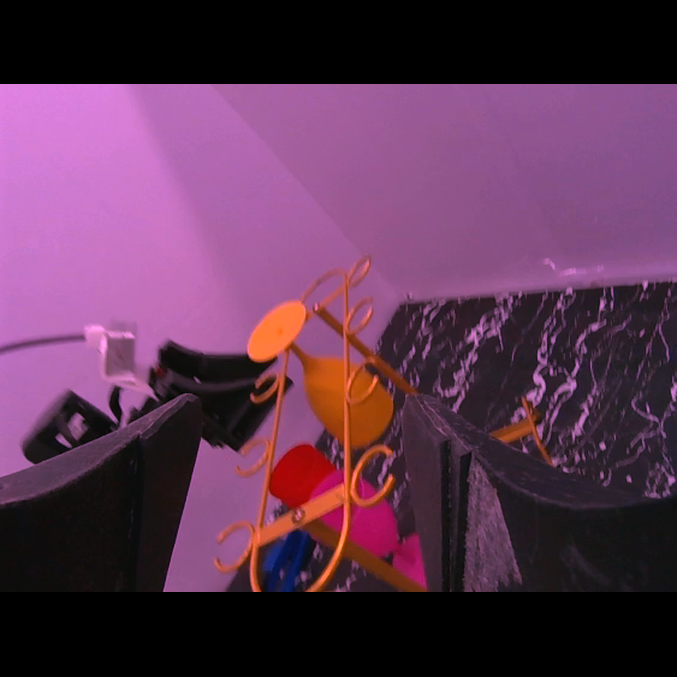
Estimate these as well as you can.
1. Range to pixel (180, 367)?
Roughly 49.5 cm from the viewpoint.
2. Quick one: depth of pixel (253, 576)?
It's 27.4 cm away.
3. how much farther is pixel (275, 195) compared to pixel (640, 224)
Something like 27.0 cm.
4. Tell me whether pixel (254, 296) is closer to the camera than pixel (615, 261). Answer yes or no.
No.
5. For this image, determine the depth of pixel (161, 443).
The depth is 10.9 cm.
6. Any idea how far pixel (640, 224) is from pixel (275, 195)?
About 59.0 cm.
